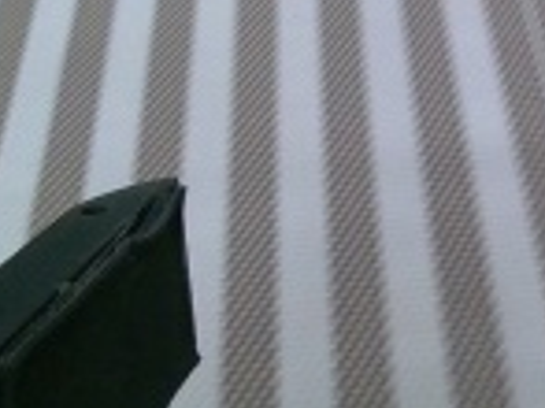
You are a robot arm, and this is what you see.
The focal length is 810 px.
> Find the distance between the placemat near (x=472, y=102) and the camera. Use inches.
Approximately 7.7 inches
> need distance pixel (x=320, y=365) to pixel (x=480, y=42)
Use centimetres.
Approximately 9.5 centimetres
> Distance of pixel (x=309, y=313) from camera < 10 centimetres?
No
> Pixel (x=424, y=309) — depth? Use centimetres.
Approximately 16.7 centimetres
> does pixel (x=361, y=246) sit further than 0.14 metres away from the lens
Yes
